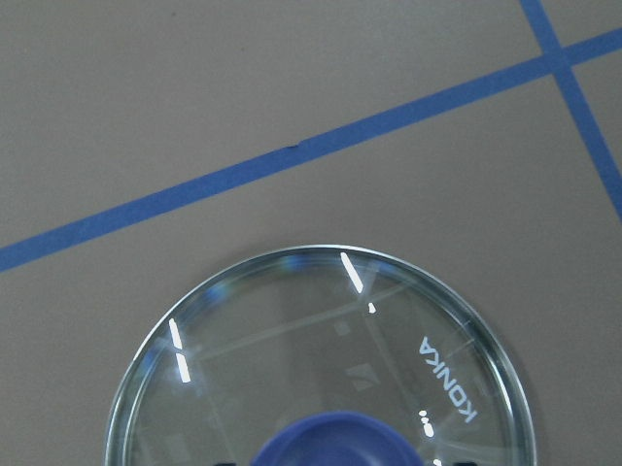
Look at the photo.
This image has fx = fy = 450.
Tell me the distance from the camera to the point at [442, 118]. Around 0.212 m.
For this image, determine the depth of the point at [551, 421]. Around 0.198 m.
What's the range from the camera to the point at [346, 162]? Around 0.208 m.
